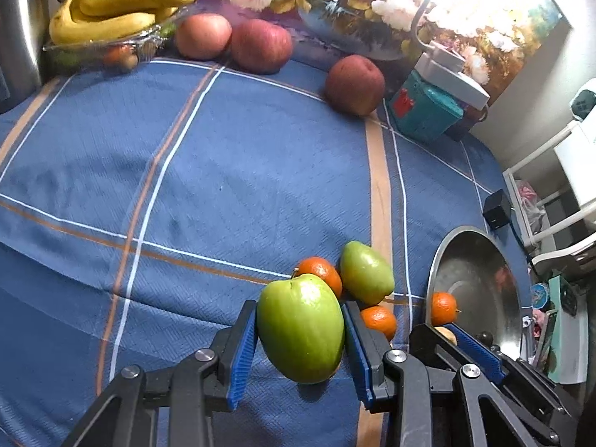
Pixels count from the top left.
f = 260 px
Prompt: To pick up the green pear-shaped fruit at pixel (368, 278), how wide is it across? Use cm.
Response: Best guess: 4.9 centimeters.

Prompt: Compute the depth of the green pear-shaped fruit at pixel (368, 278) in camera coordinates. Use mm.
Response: It's about 182 millimeters away.

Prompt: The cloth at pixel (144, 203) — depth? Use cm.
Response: Estimated at 17.2 centimeters.

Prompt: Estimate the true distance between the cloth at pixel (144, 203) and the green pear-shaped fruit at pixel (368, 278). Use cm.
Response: Around 18.0 centimeters.

